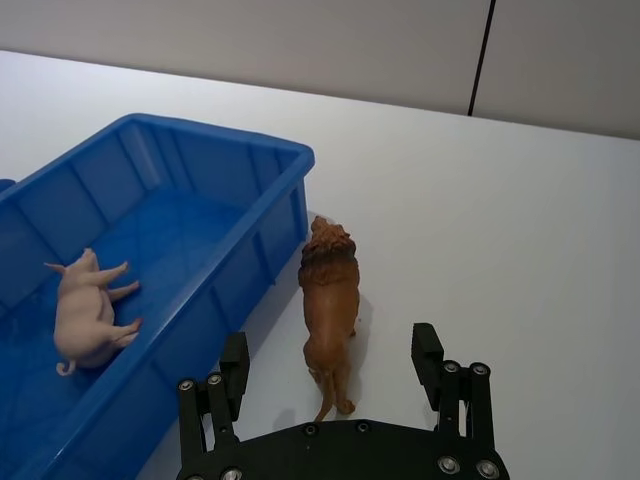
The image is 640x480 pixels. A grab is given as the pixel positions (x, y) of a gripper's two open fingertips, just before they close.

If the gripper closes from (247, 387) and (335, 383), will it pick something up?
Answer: No

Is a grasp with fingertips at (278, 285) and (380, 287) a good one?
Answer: Yes

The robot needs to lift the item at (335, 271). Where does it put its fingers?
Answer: [[281, 363], [377, 270]]

